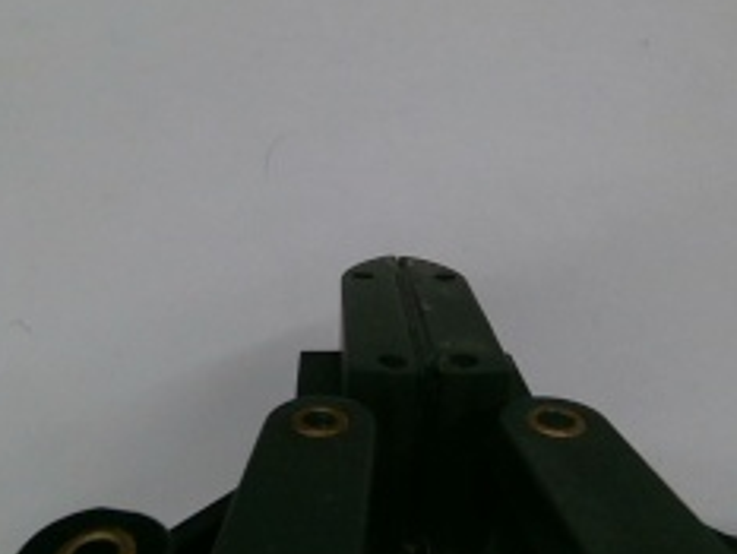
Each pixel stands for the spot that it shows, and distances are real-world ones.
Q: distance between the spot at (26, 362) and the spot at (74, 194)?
about 0.046 m
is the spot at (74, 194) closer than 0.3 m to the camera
yep
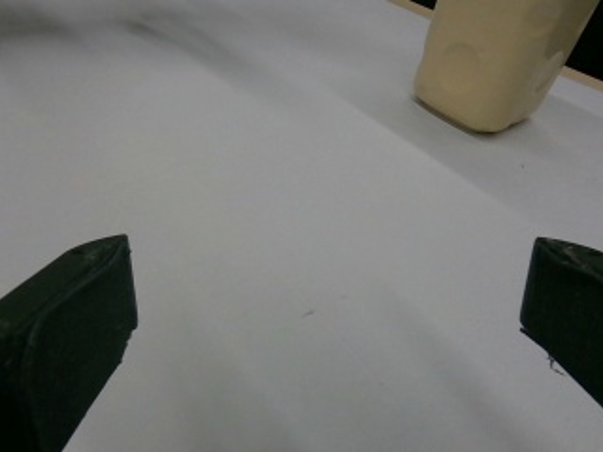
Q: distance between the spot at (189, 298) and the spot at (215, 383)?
about 0.041 m
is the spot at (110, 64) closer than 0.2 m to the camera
nope
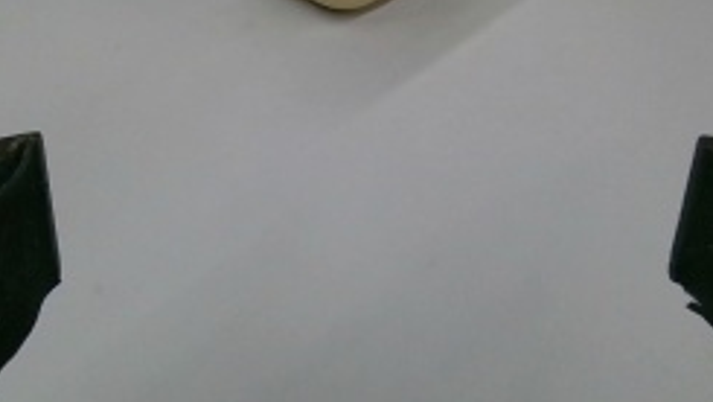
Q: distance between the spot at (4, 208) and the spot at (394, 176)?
about 0.170 m
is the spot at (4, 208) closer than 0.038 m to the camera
nope
